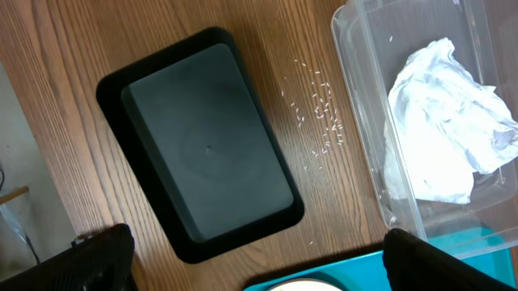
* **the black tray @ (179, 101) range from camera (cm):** 36.4
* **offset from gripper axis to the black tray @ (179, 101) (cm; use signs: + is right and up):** (-11.2, -3.2)
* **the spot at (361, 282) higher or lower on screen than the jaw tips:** lower
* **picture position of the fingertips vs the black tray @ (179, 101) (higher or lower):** lower
